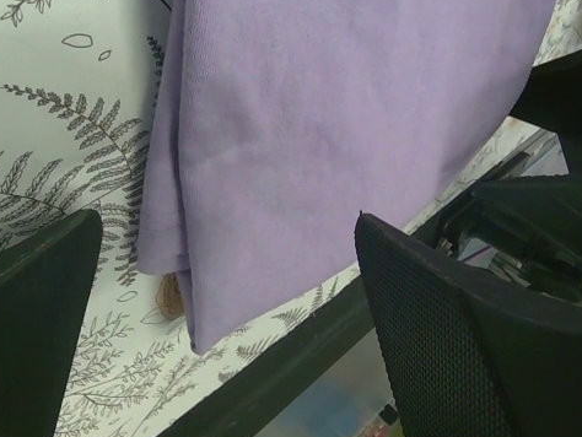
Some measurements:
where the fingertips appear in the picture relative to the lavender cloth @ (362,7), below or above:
Below
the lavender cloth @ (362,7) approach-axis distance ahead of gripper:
0.074 m
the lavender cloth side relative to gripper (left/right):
Right
